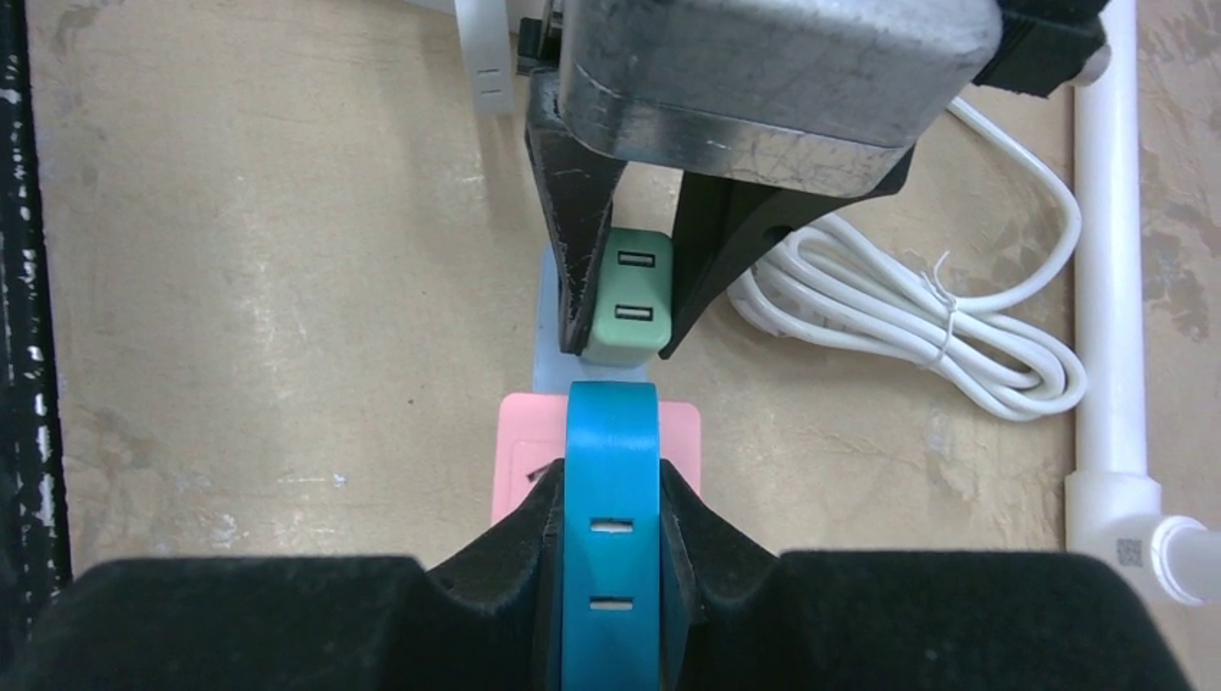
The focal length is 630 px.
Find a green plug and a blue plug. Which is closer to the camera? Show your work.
Green plug: at (627, 295), depth ≈ 20.3 cm
Blue plug: at (612, 547), depth ≈ 10.5 cm
Comparison: 10.5 < 20.3
Answer: blue plug
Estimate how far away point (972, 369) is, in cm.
27.0
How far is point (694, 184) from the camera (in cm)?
19.7
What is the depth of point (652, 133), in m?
0.068
